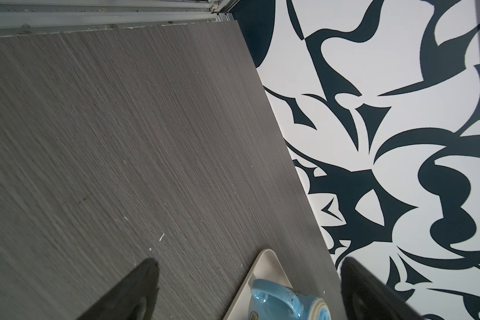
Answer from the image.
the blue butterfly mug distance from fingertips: 0.27 metres
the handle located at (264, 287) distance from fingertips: 0.26 metres
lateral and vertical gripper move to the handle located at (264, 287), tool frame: right: 0.03 metres, down: 0.22 metres
